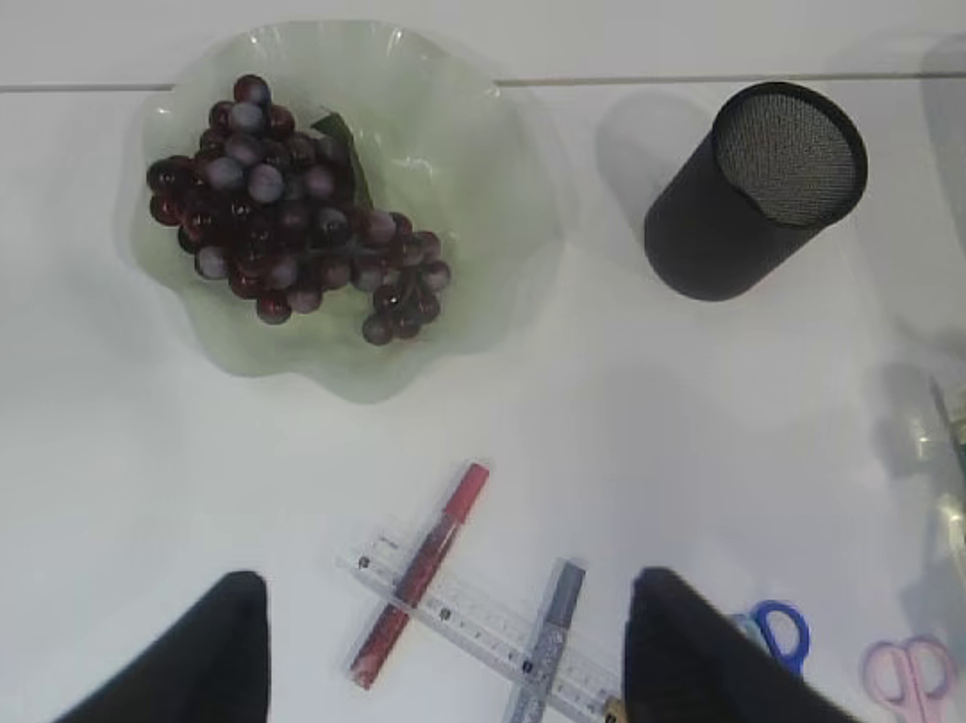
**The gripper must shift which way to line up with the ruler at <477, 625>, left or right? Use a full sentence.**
From the hand's current position, the ruler at <477, 625> is to the right.

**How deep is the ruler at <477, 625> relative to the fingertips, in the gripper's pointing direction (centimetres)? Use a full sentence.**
In the gripper's forward direction, the gap from the tips to the ruler at <477, 625> measures 29.1 cm.

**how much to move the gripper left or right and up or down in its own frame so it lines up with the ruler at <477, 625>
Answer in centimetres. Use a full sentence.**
To line the gripper up with the ruler at <477, 625> in its own frame, it should move 1.9 cm right and 20.7 cm down.

